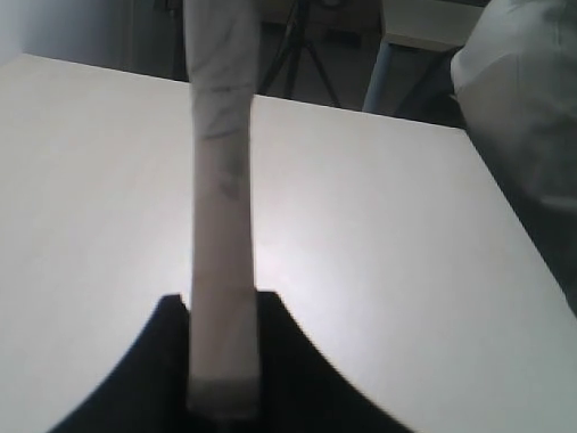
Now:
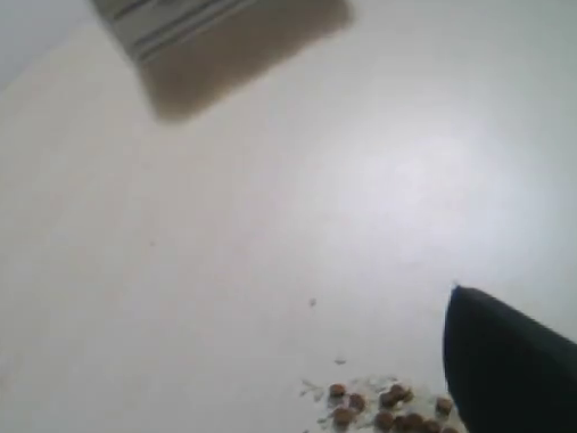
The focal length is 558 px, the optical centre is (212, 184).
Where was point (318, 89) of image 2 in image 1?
[152, 198]
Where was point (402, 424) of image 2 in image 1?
out of view
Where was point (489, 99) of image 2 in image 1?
[293, 216]
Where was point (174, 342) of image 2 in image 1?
out of view
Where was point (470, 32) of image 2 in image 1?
[281, 159]
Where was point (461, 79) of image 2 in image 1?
[272, 198]
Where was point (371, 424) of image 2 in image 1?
out of view
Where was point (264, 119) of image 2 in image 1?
[100, 222]
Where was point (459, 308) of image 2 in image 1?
on the gripper
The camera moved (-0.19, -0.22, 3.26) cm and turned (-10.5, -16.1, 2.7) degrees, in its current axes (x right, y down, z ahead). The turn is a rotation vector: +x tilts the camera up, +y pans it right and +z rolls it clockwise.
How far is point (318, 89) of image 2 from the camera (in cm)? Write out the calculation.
In image 1: (152, 198)
Lens distortion: small
With the camera's turn undone = (152, 198) rotated by (10.5, 16.1, -2.7) degrees = (309, 93)
Shift in x = 309 - 318 = -9 px, too small to triangulate
Estimated depth ≈ 50.9 cm
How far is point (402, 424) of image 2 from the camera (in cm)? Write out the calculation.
In image 1: out of view, so can't triangulate
Estimated depth ≈ 26.8 cm
